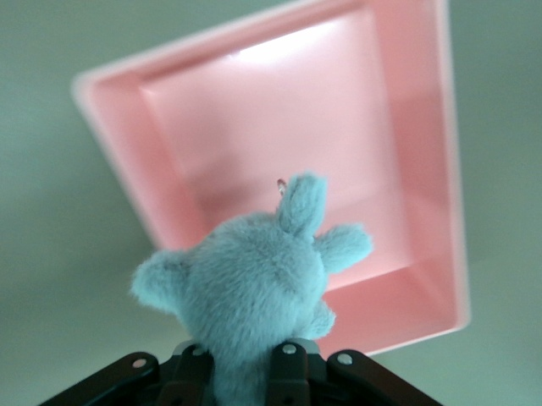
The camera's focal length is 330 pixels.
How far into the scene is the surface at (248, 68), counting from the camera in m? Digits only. 0.302
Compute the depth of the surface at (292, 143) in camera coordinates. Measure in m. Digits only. 0.335
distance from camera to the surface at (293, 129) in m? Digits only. 0.329
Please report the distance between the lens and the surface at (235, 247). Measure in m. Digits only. 0.129
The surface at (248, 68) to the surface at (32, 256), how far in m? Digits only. 0.317
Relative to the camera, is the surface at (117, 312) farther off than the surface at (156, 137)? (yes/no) yes
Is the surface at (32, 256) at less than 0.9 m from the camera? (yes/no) yes
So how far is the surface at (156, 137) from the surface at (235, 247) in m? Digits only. 0.214
